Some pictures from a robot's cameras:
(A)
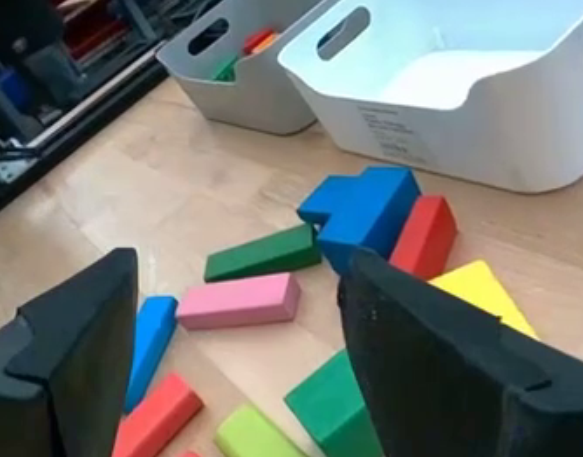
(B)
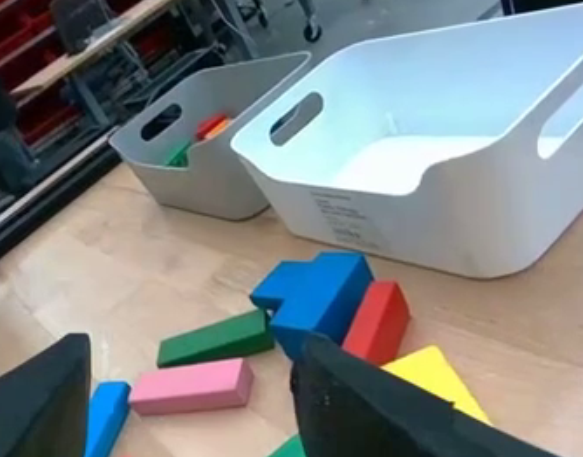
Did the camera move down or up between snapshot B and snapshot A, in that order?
Down

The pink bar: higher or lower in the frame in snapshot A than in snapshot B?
Higher

